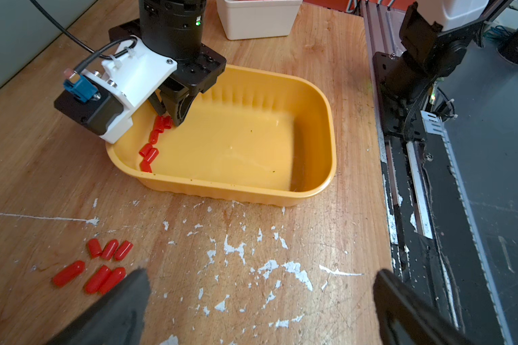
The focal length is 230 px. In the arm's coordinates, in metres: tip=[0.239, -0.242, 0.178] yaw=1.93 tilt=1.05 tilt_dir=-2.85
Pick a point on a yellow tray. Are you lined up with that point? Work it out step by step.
Yellow tray: pixel (251, 149)
Spot straight below the gripper: (238, 296)
Error right in the image ≈ 0.010 m
Error up in the image ≈ 0.166 m
Image right, in the arm's axes = (cos(yaw), sin(yaw)) = (cos(1.93), sin(1.93)) = (-0.352, 0.936)
Image up, in the arm's axes = (-sin(yaw), cos(yaw)) = (-0.936, -0.352)
Move = error right · image right + error up · image up = 0.010 · (-0.352, 0.936) + 0.166 · (-0.936, -0.352) = (-0.159, -0.049) m
Goal = tip + move = (0.239, -0.242) + (-0.159, -0.049) = (0.080, -0.291) m
Length of the move = √((-0.159)² + (-0.049)²) = 0.166 m
Lined up (within 0.02 m)? 0.166 ≥ 0.02, so no
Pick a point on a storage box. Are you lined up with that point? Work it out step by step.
Storage box: pixel (255, 18)
Spot straight below the gripper: (238, 296)
Error right in the image ≈ 0.010 m
Error up in the image ≈ 0.407 m
Image right, in the arm's axes = (cos(yaw), sin(yaw)) = (cos(1.93), sin(1.93)) = (-0.352, 0.936)
Image up, in the arm's axes = (-sin(yaw), cos(yaw)) = (-0.936, -0.352)
Move = error right · image right + error up · image up = 0.010 · (-0.352, 0.936) + 0.407 · (-0.936, -0.352) = (-0.384, -0.134) m
Goal = tip + move = (0.239, -0.242) + (-0.384, -0.134) = (-0.145, -0.376) m
Length of the move = √((-0.384)² + (-0.134)²) = 0.407 m
Lined up (within 0.02 m)? 0.407 ≥ 0.02, so no
